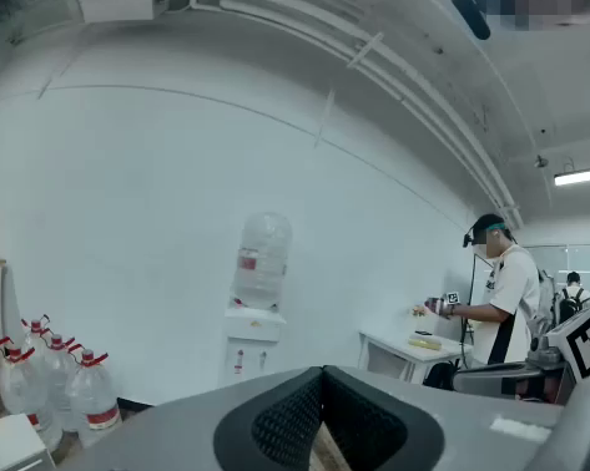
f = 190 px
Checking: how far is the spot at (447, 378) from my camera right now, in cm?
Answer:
123.4 centimeters
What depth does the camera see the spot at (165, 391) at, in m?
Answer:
0.824 meters
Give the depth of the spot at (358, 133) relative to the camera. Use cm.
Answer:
163.1 centimeters
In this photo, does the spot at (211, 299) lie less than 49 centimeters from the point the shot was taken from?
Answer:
nope
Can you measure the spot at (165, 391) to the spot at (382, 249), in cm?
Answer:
190.4 centimeters
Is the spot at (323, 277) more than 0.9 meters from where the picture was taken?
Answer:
yep
